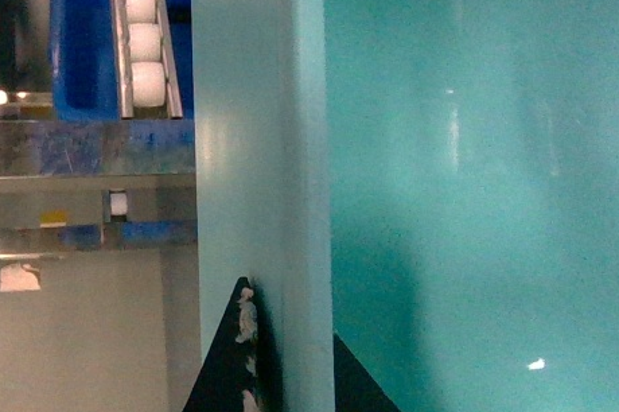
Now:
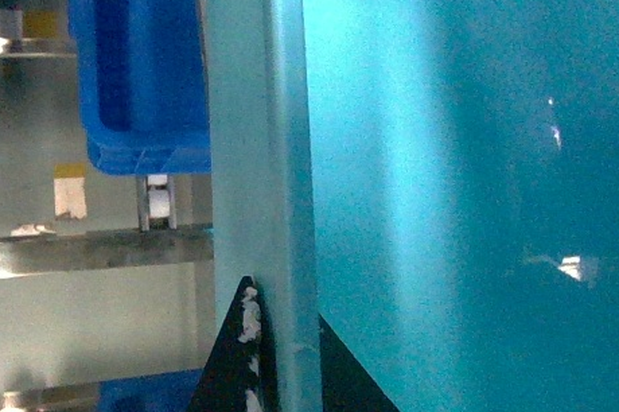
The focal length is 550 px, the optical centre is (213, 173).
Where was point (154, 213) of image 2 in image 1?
[115, 209]
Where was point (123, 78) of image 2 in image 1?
[87, 97]
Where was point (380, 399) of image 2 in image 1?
on the gripper
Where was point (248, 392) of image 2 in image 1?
on the gripper
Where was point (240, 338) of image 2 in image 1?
on the gripper
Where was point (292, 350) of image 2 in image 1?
on the gripper
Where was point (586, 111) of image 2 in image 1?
out of view
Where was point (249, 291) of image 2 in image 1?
on the gripper
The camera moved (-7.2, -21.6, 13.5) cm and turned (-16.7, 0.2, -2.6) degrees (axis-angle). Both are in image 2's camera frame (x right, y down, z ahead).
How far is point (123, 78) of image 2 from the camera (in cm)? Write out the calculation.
In image 1: (87, 97)
Lens distortion: small
Without the rotation = (87, 97) rotated by (16.7, -0.2, 2.6) degrees = (81, -85)
Shift in y = -85 − 78 = -163 px
Pixels from centre = -85 − 173 = -258 px
Depth = (focal length × move down − pixels from centre × move ahead) / shift = (550 × (-21.6) − (-258) × 13.5) / (-163) = (-11880 − (-3483)) / (-163) = -8397 / (-163) = 51.5 cm
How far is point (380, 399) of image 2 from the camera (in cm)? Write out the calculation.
In image 1: it moves with the camera, so can't triangulate
Depth ≈ 6.8 cm
